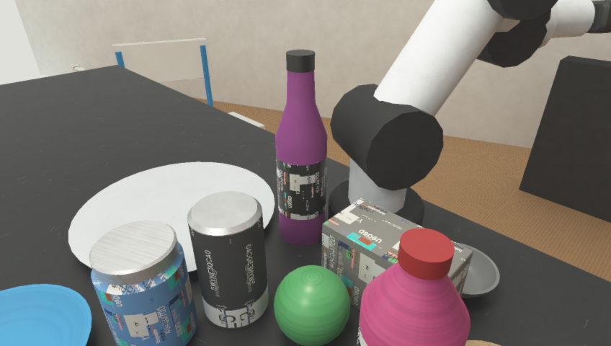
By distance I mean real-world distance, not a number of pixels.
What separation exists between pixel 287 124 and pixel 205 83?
1.653 meters

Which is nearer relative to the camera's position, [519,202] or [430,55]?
[430,55]

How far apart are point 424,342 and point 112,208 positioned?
0.468 meters

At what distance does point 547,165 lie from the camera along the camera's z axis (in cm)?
207.1

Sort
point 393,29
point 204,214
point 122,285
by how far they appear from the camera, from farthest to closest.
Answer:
point 393,29 → point 204,214 → point 122,285

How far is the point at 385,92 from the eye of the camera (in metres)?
0.428

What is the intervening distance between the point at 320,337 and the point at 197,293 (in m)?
0.157

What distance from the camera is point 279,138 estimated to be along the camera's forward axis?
423 millimetres

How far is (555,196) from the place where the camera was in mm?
2097

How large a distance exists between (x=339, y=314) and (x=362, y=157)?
169mm

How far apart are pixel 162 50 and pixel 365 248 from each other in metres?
1.751

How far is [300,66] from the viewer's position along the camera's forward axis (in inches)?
15.12

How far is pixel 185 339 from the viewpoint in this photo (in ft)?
1.141

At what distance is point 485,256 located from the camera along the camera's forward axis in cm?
42.6

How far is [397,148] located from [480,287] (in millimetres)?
174

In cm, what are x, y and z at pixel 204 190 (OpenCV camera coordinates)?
(-15.6, 2.7, 58.6)

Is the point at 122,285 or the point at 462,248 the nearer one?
the point at 122,285

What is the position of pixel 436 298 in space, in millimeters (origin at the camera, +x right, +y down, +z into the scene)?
(74, 71, 215)

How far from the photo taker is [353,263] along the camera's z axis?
14.59 inches

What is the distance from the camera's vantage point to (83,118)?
863 millimetres

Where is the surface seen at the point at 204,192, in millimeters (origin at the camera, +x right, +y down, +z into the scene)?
(-155, 29, 583)

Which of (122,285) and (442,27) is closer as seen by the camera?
(122,285)

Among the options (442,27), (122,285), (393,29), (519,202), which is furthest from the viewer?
(393,29)
